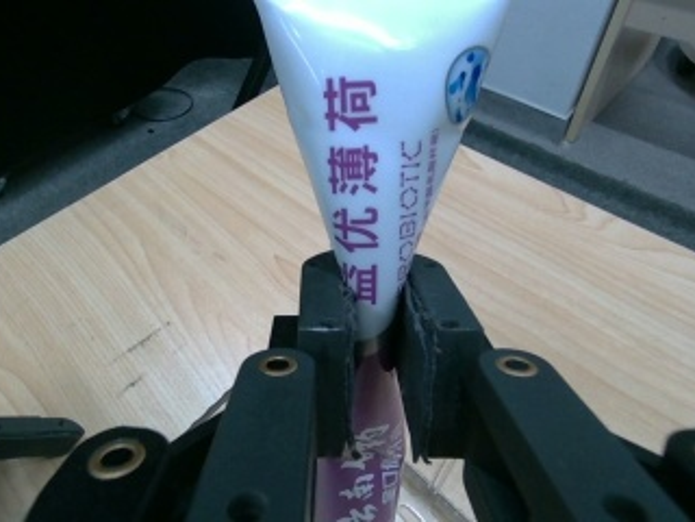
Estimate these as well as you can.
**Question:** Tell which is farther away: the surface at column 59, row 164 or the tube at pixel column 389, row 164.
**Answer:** The surface at column 59, row 164.

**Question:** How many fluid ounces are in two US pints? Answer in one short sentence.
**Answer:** Two US pints are 32 US fluid ounces.

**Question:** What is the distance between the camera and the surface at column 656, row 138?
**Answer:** 4.4 feet.

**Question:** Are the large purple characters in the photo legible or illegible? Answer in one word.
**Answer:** Legible

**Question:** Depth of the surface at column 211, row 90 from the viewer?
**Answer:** 5.1 feet.

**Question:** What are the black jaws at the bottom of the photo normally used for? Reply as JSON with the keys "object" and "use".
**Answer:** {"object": "black jaws", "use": "gripping and holding objects"}

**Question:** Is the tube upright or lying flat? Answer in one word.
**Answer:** Upright

